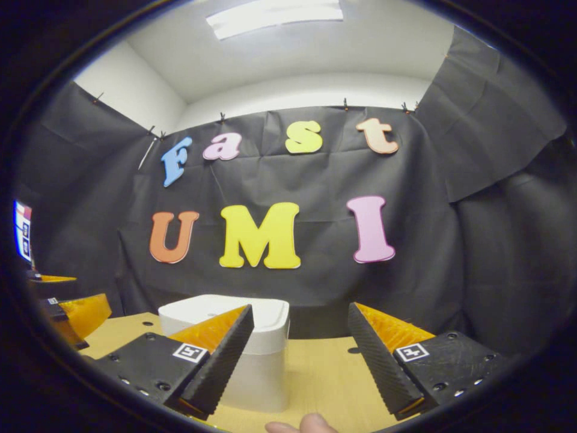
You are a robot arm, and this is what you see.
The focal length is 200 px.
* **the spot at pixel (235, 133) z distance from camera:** 104.4 centimetres.
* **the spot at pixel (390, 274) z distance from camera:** 64.3 centimetres.
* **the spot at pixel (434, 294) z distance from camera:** 56.0 centimetres.
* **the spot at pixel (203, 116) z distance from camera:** 187.0 centimetres.
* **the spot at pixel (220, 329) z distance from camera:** 10.4 centimetres.
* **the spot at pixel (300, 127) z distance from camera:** 97.8 centimetres.
